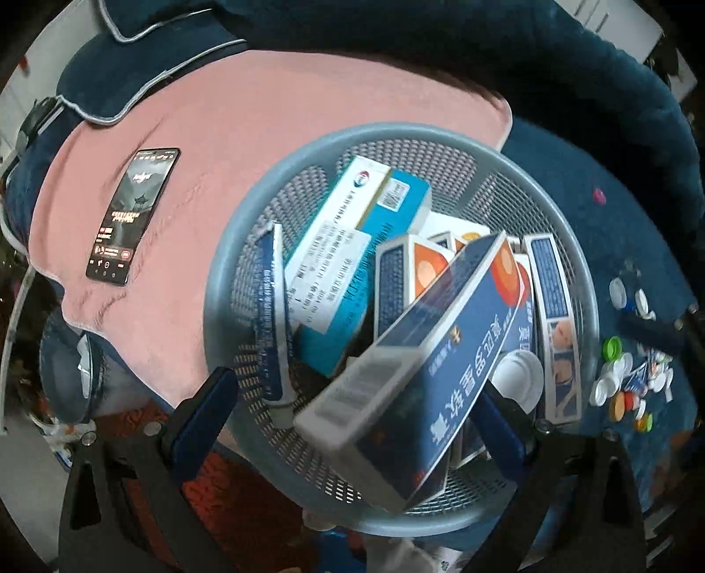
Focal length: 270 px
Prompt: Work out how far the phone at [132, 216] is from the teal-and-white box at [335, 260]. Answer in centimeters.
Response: 22 centimeters.

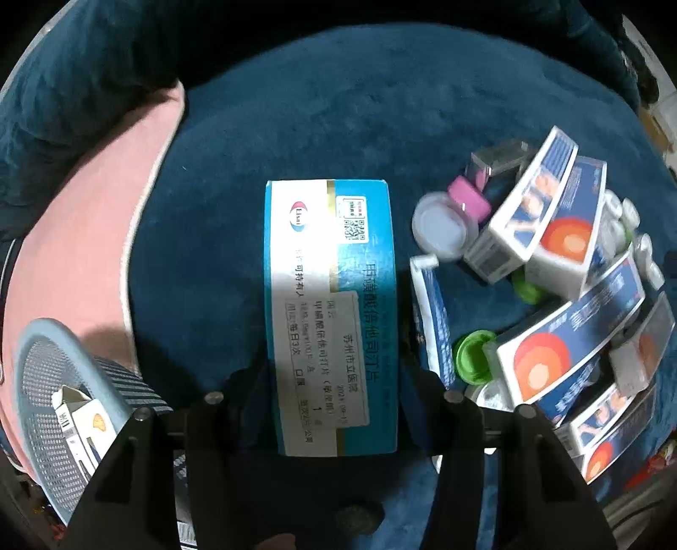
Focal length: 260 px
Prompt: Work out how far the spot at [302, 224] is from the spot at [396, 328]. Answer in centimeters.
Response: 6 centimeters.

